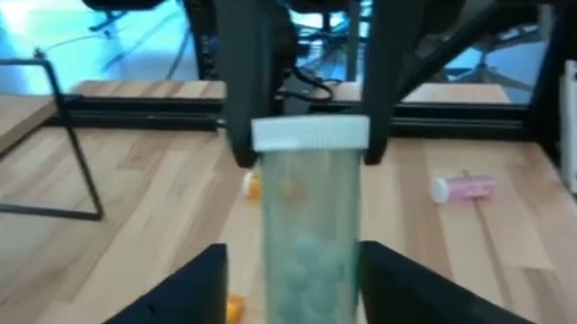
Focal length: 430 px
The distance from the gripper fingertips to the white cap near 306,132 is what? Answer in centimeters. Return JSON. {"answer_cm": 3.6}
